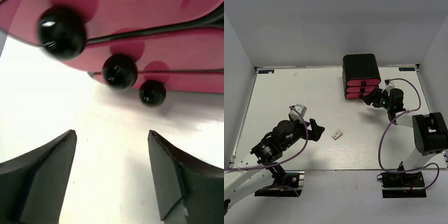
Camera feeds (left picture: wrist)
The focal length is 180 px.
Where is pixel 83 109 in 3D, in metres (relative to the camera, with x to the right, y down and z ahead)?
(-0.049, -0.004, 0.322)

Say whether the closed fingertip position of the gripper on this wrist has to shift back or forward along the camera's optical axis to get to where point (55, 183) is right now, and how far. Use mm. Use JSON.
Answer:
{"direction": "back", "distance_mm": 44}

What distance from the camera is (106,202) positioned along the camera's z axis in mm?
246

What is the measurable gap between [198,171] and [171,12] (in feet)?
0.239

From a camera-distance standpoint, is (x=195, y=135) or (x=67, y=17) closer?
(x=67, y=17)

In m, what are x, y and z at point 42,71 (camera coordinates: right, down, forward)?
(-0.171, -0.100, 0.457)

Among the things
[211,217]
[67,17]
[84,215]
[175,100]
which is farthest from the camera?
[84,215]

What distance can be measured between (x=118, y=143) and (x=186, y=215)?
18.7 cm

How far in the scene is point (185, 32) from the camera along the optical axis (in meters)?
0.100

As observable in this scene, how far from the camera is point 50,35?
4.08 inches

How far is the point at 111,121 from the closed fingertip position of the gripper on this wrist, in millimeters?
126

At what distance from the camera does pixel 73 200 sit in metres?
0.285

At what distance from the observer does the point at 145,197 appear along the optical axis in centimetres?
21.2

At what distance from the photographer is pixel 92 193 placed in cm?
26.5

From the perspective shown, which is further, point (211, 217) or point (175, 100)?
point (175, 100)

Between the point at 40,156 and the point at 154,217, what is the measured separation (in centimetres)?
16.8

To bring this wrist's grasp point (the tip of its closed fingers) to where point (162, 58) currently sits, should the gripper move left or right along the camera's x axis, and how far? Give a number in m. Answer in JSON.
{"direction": "right", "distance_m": 0.038}

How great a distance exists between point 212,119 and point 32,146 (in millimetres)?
361

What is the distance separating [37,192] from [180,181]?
2.48 inches

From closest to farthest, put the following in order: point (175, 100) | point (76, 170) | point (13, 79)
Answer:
point (175, 100), point (76, 170), point (13, 79)

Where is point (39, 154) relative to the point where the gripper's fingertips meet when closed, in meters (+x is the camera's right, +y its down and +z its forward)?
(-0.037, 0.003, -0.055)

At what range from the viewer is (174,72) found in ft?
0.522

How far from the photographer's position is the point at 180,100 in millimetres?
214

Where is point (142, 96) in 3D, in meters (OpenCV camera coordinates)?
(0.033, -0.018, 0.199)

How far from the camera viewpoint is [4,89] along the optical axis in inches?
23.43

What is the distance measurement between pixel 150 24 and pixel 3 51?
0.753 metres
